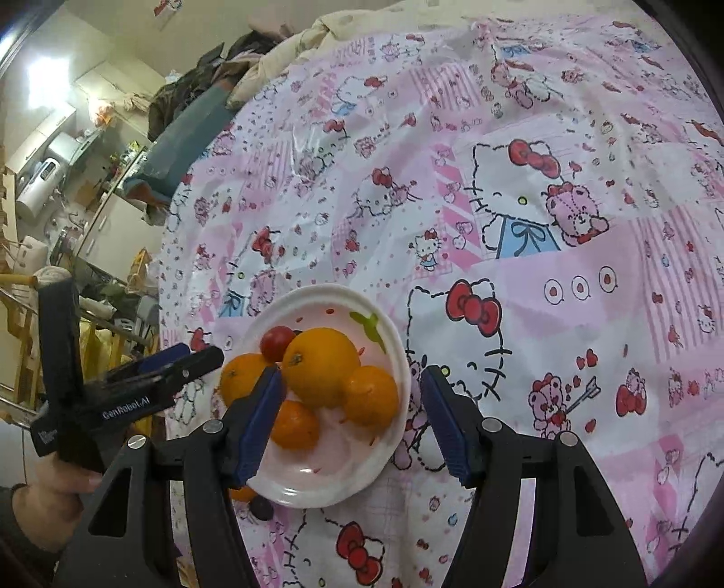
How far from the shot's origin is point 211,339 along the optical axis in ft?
1.05

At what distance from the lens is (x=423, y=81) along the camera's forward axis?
0.919ft

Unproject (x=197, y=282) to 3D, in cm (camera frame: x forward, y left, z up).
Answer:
(38.0, 23.4, 2.8)

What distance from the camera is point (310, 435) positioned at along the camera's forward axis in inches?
7.88

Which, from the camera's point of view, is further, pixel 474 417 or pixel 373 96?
pixel 373 96

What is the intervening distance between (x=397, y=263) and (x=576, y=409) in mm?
182

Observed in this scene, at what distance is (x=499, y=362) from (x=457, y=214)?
0.13 meters

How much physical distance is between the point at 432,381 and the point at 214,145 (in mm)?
558

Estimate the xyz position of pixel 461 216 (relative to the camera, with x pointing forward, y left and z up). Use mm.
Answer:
(217, -94, 72)

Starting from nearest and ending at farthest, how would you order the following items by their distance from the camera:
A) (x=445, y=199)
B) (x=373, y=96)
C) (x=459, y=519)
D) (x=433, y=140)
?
1. (x=459, y=519)
2. (x=445, y=199)
3. (x=433, y=140)
4. (x=373, y=96)

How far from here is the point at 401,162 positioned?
10.57 inches

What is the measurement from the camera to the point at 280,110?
1.545ft

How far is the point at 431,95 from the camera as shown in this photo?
0.865 feet

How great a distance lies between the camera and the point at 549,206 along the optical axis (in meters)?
0.17

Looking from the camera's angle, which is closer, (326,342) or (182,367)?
(182,367)

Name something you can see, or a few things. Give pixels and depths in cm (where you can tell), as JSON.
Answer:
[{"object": "white bowl", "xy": [389, 343], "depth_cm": 20.4}, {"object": "orange", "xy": [241, 493]}, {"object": "cherry tomato", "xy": [276, 342], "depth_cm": 23.3}, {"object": "pink patterned tablecloth", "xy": [543, 226], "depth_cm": 17.1}]

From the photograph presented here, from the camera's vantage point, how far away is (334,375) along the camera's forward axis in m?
0.19

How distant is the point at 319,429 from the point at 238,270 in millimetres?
232
